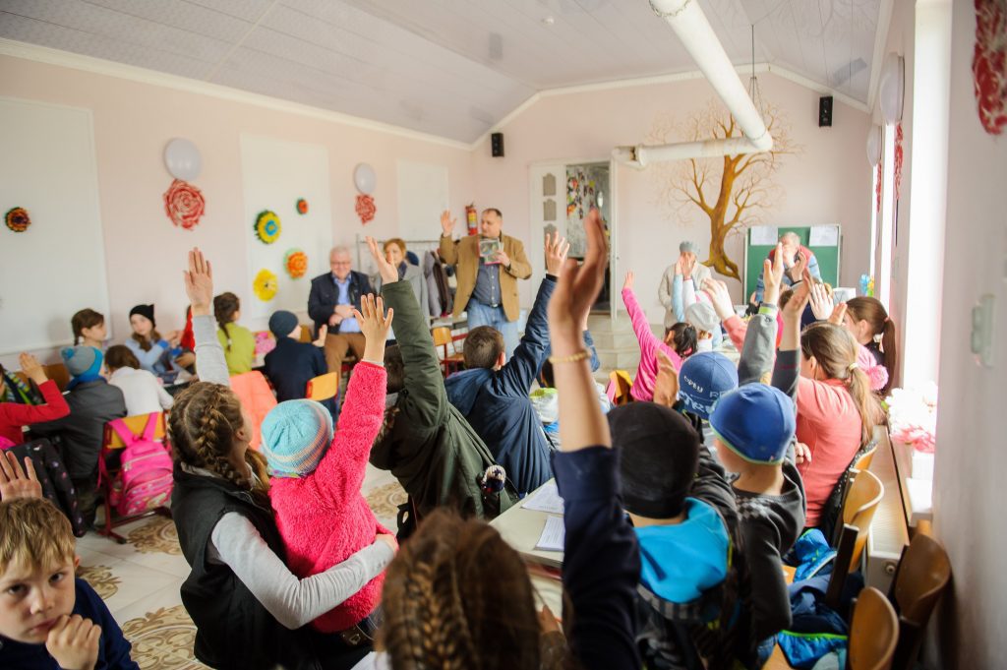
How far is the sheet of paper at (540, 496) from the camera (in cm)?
203.9
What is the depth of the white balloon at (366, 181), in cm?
744.5
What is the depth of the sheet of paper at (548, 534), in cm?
179.7
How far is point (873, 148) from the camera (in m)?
5.223
